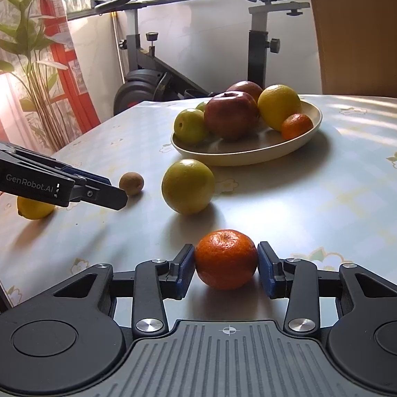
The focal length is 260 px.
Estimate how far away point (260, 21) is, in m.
0.728
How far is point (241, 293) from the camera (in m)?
0.153
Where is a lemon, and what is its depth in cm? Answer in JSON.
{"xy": [35, 210], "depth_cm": 26.0}
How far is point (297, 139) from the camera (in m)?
0.251
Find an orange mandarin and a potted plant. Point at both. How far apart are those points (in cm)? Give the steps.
Orange mandarin: pixel (226, 265), depth ≈ 12.3 cm
Potted plant: pixel (30, 50), depth ≈ 61.0 cm
Difference across the image ≈ 86.1 cm
Depth difference = 61.0 − 12.3 = 48.7 cm
Distance = √(difference across the image² + depth difference²) = √(86.1² + 48.7²) = 98.9 cm
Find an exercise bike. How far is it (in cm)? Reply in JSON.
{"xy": [259, 33], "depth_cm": 75.0}
